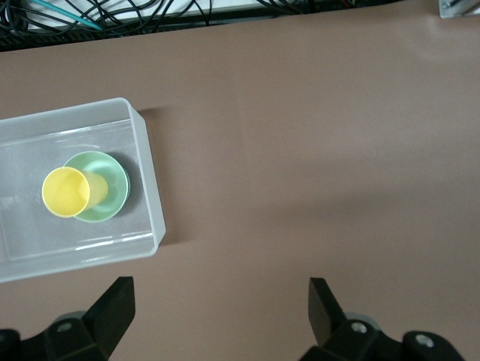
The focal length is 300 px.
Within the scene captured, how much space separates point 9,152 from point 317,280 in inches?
24.37

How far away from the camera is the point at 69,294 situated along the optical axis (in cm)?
55.0

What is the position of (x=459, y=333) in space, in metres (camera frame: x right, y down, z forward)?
(0.418, 0.290, 0.557)

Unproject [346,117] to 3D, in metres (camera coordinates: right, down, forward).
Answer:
(0.196, -0.115, 0.545)

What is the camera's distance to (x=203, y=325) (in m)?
0.552

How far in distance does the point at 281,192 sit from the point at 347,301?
0.242m

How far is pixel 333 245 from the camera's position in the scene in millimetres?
550

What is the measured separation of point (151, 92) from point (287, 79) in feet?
0.815

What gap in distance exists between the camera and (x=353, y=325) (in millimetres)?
104

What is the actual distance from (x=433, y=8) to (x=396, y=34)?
0.082 meters

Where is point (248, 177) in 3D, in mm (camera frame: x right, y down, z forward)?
(17, -4, 546)

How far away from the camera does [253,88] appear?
1.779 ft

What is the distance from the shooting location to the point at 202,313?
0.551 meters

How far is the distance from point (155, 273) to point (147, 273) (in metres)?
0.016

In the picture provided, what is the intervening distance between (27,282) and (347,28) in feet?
2.482

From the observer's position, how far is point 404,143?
547 mm

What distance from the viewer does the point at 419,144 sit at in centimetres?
54.7

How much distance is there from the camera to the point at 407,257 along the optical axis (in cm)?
55.2
